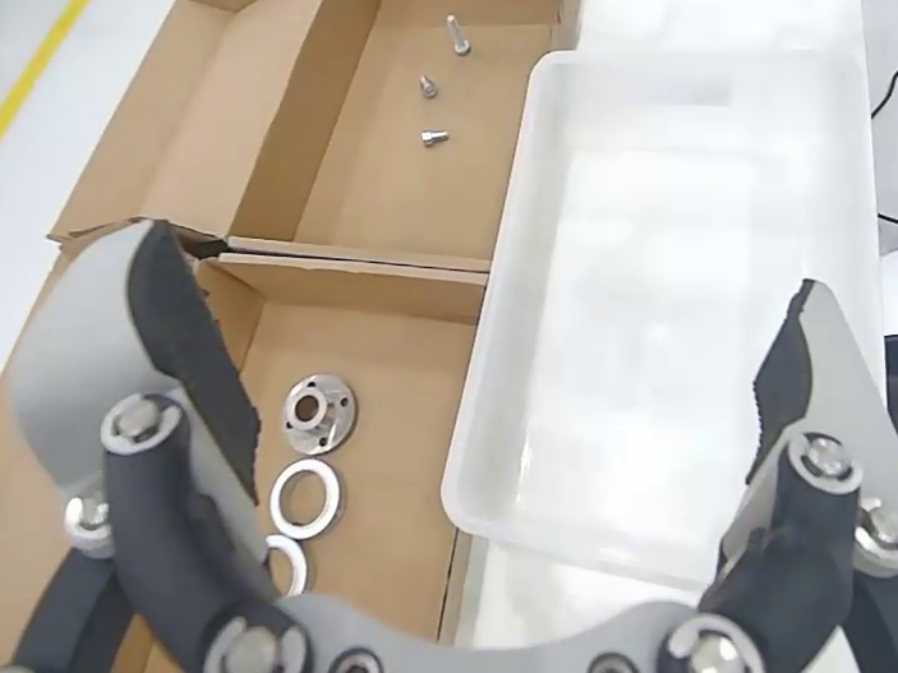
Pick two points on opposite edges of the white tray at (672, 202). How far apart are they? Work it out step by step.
Actual size ≈ 32.2 cm
Edge pixels: (623, 573), (736, 60)
Size in pixels = √((736 - 623)² + (573 - 60)²) = 525 px
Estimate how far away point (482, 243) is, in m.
0.467
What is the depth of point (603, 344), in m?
0.410
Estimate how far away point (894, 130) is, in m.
1.209
